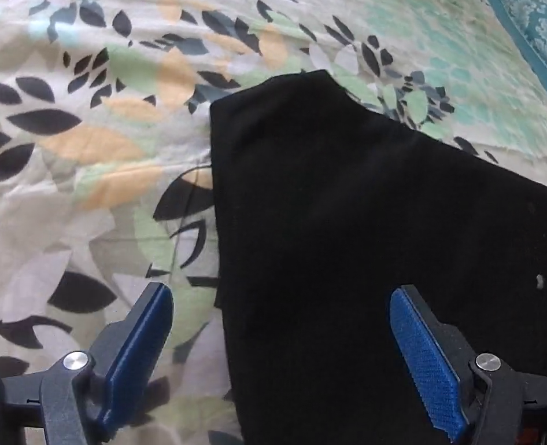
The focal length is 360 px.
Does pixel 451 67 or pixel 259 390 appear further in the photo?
pixel 451 67

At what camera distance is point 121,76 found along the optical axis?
207mm

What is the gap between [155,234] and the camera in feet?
0.58

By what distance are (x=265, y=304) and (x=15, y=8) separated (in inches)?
11.37

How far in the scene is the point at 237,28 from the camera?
270 mm

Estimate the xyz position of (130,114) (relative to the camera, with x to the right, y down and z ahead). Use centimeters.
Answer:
(-8.8, -6.5, 20.0)

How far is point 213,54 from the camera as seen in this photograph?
0.808ft

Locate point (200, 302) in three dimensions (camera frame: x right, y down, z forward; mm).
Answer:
(-36, 40, 174)

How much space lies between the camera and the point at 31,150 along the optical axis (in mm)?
164

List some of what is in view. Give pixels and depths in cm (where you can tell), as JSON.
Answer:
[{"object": "leaf-print bedspread", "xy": [52, 43], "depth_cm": 19.3}, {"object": "black pants", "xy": [332, 256]}]

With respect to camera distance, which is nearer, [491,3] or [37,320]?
[37,320]

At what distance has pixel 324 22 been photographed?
32.1 centimetres

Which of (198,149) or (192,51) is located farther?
(192,51)

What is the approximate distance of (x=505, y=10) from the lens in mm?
655

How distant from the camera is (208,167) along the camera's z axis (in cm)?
20.5

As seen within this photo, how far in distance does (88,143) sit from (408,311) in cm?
18.2

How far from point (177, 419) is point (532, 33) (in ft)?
3.26

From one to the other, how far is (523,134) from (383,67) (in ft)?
0.88
